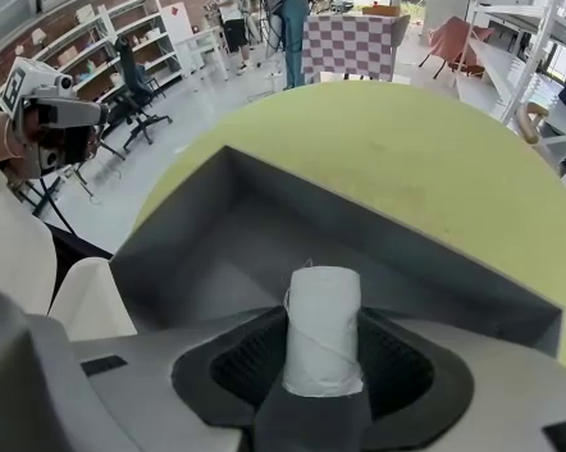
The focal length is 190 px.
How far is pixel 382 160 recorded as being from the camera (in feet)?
0.633

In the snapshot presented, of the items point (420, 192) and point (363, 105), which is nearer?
point (420, 192)

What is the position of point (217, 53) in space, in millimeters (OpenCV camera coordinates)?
(-1123, -2548, 2286)

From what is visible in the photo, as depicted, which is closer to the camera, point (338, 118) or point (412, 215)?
point (412, 215)

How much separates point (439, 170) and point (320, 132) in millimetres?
159

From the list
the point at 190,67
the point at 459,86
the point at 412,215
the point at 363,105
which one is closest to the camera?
the point at 412,215

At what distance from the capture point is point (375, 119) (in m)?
0.228

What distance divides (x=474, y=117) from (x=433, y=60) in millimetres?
3720

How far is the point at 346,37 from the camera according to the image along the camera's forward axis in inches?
36.49

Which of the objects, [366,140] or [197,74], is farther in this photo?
[197,74]

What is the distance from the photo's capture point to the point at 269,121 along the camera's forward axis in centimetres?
27.1

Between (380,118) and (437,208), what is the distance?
0.522 feet

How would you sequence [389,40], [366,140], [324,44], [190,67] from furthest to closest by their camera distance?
[190,67]
[324,44]
[389,40]
[366,140]

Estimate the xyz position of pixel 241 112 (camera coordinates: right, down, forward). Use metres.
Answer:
(-0.077, -0.192, 0.302)

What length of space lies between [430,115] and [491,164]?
11.9 centimetres

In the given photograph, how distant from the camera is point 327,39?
1.001 metres

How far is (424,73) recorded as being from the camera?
1716 mm

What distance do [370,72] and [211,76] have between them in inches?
115.43

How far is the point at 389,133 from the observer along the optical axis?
0.210 meters

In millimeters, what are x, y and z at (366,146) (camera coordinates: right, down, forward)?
(100, -97, 208)

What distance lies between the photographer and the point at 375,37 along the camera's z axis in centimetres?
82.3

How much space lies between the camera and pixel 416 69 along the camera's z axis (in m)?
1.790
